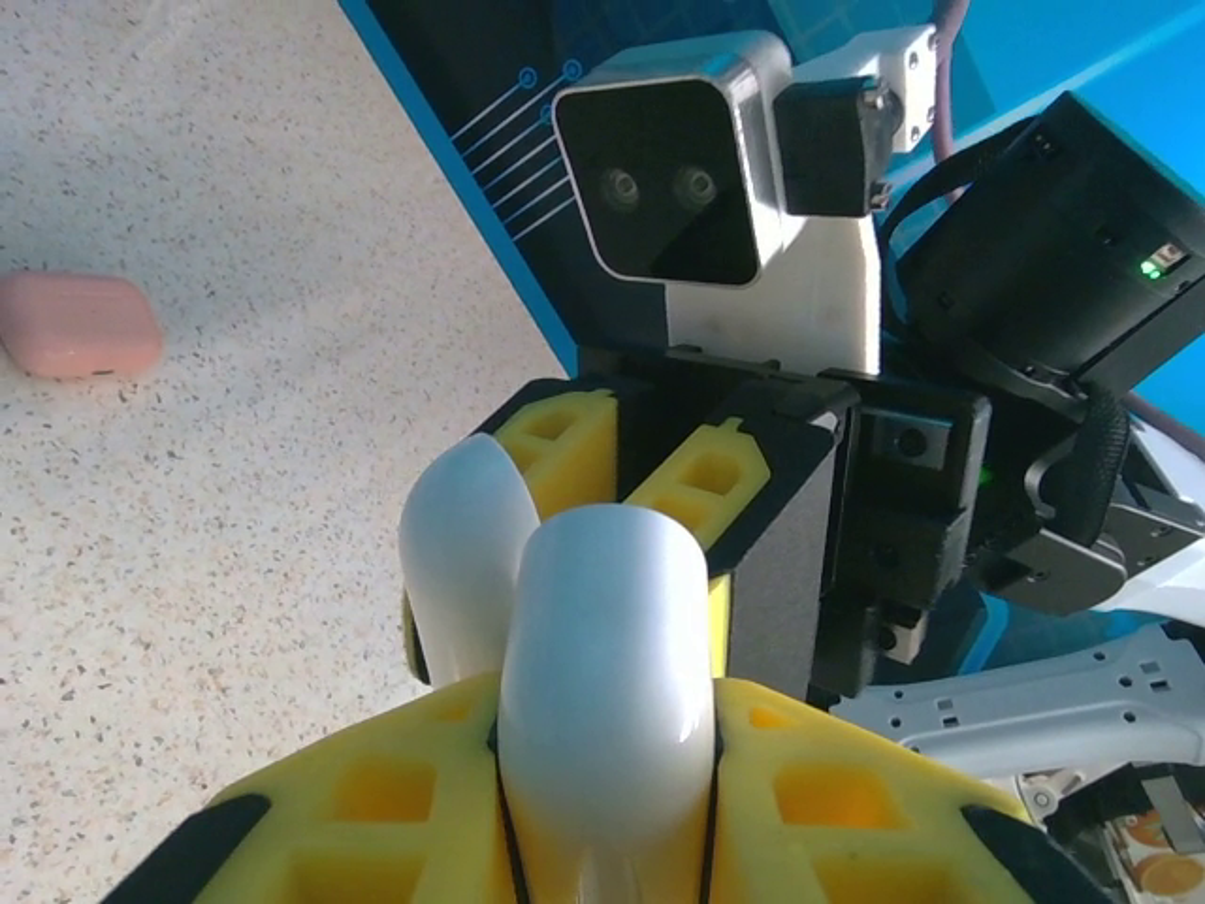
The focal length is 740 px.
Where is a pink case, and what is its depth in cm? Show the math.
Position in the image: (68, 324)
Opposite edges: (81, 275), (81, 375)
Apparent span = 375 − 275 = 100 px
Real span ≈ 4.3 cm
Depth = focal length × real span ÷ apparent span = 740 × 4.3 ÷ 100 = 31.8 cm
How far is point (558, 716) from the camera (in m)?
0.062
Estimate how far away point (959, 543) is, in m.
0.150
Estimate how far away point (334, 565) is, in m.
0.378
